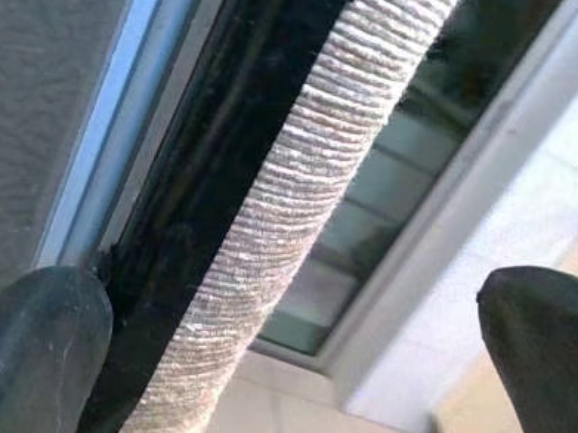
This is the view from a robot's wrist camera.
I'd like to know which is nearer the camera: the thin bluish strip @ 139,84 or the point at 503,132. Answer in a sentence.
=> The thin bluish strip @ 139,84 sits closer.
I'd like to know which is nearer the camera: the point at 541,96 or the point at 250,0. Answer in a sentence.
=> The point at 250,0 sits closer.
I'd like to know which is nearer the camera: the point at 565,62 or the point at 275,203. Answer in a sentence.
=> The point at 275,203 sits closer.
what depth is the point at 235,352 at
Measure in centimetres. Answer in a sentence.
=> It's about 11.1 cm away.
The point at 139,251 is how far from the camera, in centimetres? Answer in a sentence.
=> It's 9.5 cm away.
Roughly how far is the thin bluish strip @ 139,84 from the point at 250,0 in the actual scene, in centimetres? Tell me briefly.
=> Looks like 2.2 cm.
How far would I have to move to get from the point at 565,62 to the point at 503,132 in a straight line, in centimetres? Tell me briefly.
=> About 14.2 cm, straight-line.
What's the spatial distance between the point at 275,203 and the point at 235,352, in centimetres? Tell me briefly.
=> Roughly 3.3 cm in a straight line.
